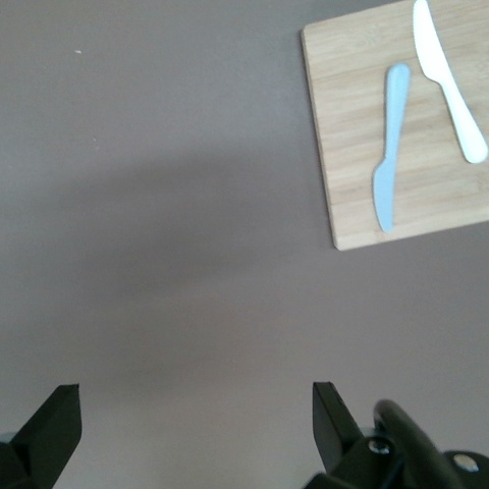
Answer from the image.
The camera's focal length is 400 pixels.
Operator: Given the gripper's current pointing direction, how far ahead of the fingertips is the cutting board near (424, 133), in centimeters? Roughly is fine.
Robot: Estimated 26 cm.
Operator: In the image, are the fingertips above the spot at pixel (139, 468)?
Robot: Yes.
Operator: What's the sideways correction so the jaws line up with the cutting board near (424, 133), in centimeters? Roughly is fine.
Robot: From here, 23 cm right.
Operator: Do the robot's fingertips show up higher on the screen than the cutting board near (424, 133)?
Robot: No.
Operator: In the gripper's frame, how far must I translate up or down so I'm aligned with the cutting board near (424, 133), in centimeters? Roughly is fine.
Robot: Move 15 cm up.
